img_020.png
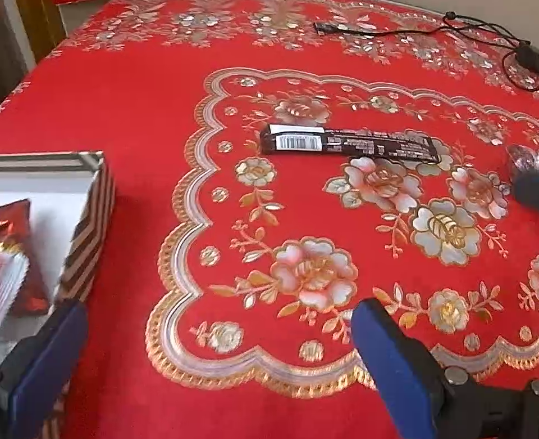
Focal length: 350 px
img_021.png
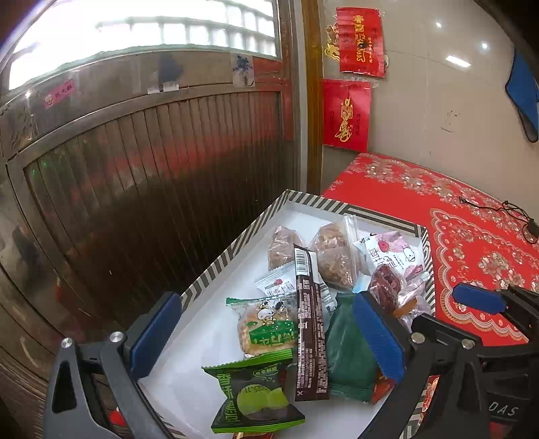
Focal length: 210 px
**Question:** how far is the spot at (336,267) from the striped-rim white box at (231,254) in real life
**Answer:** about 114 millimeters

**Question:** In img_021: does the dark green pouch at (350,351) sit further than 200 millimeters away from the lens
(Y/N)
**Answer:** N

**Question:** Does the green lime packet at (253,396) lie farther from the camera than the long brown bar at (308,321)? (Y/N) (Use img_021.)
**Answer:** N

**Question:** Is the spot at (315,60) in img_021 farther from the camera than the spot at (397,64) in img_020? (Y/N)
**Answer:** Y

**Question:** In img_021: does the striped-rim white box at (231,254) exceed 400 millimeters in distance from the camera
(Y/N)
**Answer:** N

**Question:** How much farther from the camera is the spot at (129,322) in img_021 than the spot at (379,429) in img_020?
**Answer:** 154 millimeters

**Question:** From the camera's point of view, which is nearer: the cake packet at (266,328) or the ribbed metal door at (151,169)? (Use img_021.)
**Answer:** the cake packet

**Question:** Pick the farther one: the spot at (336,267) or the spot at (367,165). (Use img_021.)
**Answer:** the spot at (367,165)

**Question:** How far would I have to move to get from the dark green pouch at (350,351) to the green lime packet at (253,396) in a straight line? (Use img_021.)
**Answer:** about 78 millimeters

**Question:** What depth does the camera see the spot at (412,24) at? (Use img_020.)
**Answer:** about 452 millimeters

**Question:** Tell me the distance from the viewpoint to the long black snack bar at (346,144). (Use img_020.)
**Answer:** about 245 millimeters

